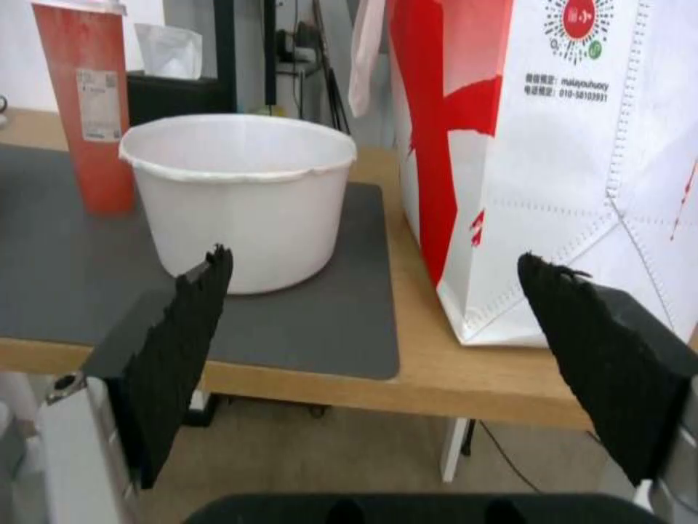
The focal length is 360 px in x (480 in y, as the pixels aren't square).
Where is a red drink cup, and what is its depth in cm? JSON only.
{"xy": [87, 110], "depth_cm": 39.7}
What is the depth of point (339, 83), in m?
2.903
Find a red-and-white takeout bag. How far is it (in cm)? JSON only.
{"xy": [553, 145], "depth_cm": 26.0}
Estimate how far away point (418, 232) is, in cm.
35.7
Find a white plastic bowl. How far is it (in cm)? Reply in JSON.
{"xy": [239, 197], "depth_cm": 28.6}
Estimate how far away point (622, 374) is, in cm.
8.4
